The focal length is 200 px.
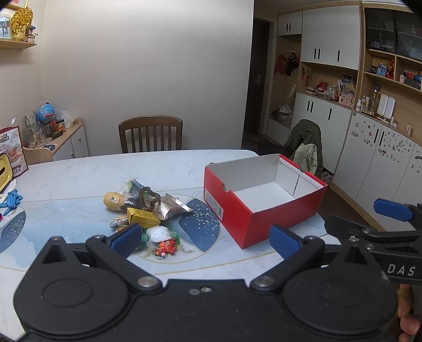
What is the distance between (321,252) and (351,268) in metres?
0.024

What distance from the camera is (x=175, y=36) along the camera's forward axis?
3.630ft

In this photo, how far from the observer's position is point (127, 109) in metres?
1.295

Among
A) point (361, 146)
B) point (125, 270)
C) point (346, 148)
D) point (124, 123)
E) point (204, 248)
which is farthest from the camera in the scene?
point (346, 148)

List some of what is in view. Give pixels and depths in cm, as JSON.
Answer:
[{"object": "open shoebox", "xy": [264, 224], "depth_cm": 39.9}, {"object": "table", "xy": [79, 171], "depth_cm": 66.5}, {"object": "chair", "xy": [150, 123], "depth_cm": 128.9}]

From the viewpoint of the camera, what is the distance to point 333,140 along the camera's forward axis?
191.2 cm

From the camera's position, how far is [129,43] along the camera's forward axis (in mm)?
1047

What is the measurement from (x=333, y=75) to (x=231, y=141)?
1886 mm

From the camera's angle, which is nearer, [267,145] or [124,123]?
[124,123]

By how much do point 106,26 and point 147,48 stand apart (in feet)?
1.224

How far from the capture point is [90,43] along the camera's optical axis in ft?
3.099

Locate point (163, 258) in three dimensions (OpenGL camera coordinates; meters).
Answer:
(-0.092, -0.166, -0.382)

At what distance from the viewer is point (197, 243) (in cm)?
42.9

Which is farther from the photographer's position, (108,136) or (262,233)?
(108,136)

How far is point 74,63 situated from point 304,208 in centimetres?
159.1

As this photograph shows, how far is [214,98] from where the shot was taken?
4.702ft

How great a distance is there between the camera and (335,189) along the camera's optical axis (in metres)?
1.946

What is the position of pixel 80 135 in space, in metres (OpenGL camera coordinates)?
(-0.893, 0.313, -1.151)
